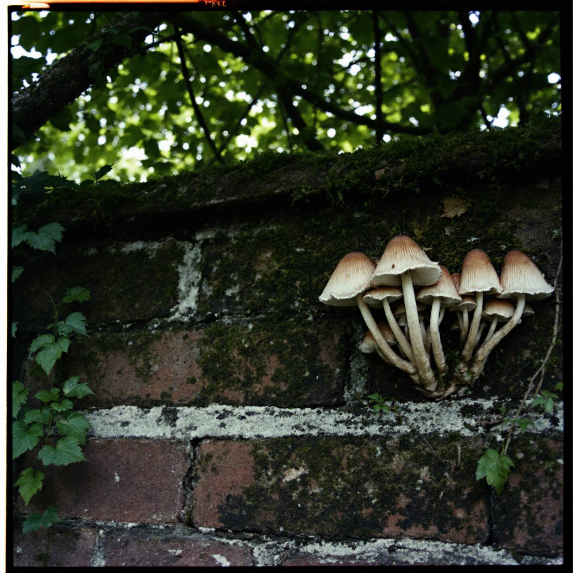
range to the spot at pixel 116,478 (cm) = 61.2
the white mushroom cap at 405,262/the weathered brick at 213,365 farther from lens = weathered brick
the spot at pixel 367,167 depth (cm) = 60.3
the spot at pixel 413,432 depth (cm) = 56.0
